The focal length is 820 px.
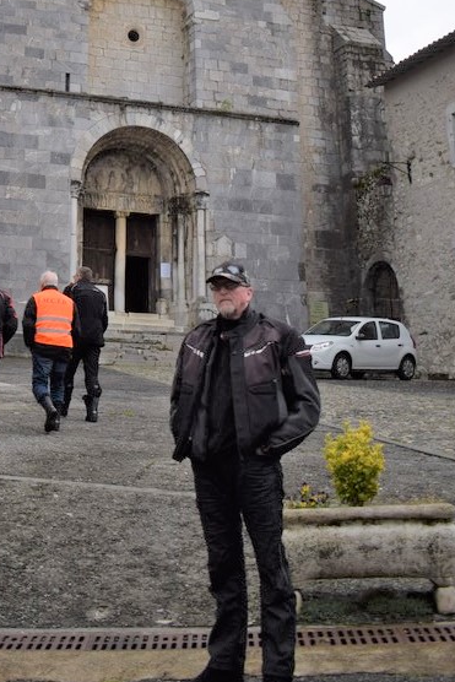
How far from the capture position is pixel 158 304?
2092 centimetres

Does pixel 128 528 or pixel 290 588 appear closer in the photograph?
pixel 290 588

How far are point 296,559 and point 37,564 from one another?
1650mm

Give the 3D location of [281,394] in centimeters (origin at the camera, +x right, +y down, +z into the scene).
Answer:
(23, 23, 347)

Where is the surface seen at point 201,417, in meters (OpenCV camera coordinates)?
(-0.11, 0.33, 3.47)

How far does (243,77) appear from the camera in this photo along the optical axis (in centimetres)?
2085

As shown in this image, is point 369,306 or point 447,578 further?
point 369,306

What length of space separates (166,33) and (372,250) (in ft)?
25.9

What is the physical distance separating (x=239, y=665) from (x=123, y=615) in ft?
3.60

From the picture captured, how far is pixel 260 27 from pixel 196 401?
19.7 m

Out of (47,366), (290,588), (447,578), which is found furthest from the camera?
(47,366)

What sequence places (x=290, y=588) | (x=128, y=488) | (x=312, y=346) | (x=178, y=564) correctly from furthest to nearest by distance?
(x=312, y=346)
(x=128, y=488)
(x=178, y=564)
(x=290, y=588)

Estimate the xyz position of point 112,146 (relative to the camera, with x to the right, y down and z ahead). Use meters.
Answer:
(-2.91, -4.90, 20.53)

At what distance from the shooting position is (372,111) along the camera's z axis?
22750 mm

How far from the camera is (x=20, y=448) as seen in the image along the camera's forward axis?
756 cm

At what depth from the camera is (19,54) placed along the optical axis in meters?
19.1

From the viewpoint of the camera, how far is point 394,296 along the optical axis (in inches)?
860

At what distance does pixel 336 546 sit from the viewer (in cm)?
412

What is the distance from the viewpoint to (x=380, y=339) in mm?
17992

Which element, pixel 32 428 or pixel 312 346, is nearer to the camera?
pixel 32 428

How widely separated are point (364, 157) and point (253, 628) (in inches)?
777

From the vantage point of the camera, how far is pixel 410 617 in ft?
13.7

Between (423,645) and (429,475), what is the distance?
3.49 metres
